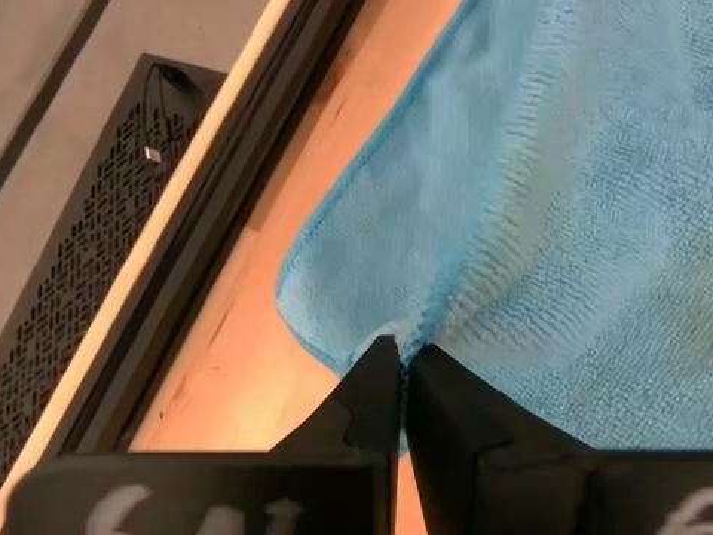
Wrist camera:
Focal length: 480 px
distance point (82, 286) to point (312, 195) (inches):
18
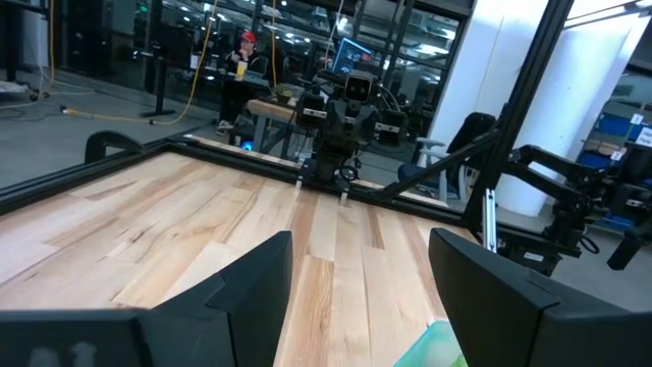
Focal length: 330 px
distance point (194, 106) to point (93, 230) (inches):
152
